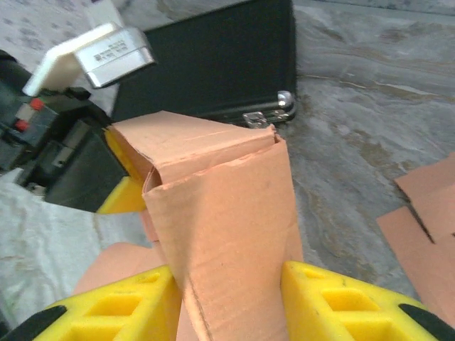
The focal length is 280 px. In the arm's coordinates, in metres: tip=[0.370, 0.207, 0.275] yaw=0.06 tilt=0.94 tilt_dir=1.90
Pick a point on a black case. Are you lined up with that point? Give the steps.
Black case: pixel (213, 64)
Where the gripper would land, going straight down: (231, 275)
Error right in the image ≈ -0.085 m
Error up in the image ≈ 0.309 m
Image right, in the arm's axes = (cos(yaw), sin(yaw)) = (cos(0.06), sin(0.06)) = (0.998, 0.060)
Image up, in the arm's axes = (-sin(yaw), cos(yaw)) = (-0.060, 0.998)
Move = error right × image right + error up × image up = -0.085 × (0.998, 0.060) + 0.309 × (-0.060, 0.998) = (-0.103, 0.303) m
Target = tip + move = (0.370, 0.207) + (-0.103, 0.303) = (0.267, 0.510) m
Distance to move = √((-0.103)² + 0.303²) = 0.320 m
Lined up (within 0.02 m)? 0.320 ≥ 0.02, so no
